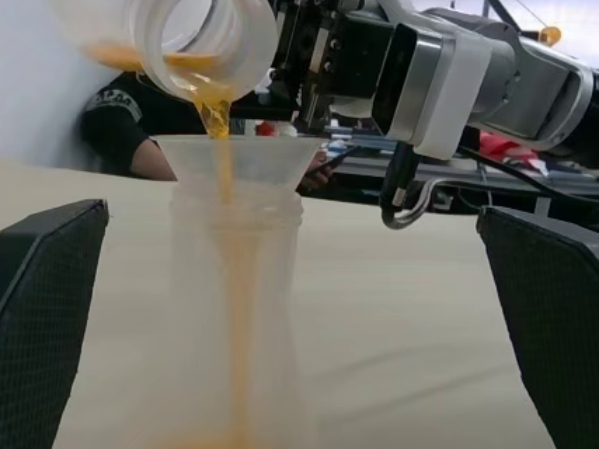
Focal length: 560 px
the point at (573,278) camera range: 7.8 cm
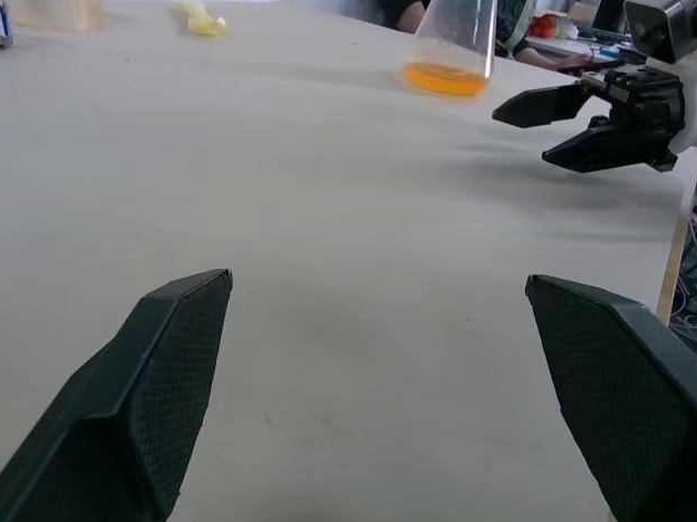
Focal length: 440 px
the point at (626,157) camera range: 30.3 cm
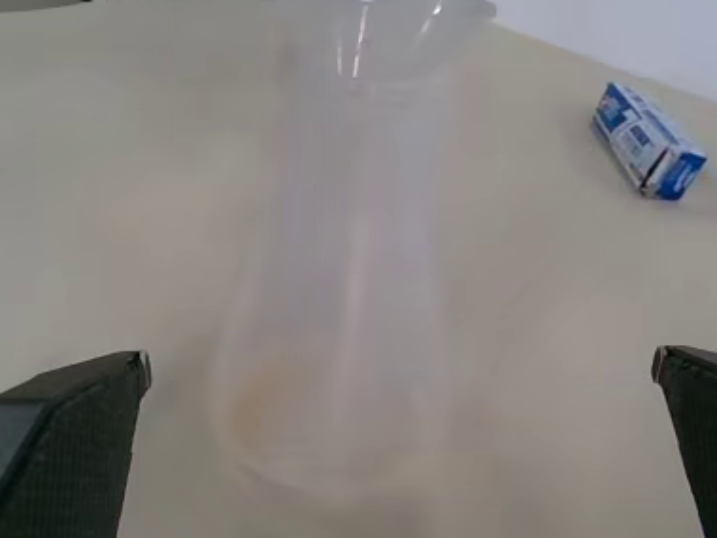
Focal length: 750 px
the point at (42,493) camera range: 6.7 cm
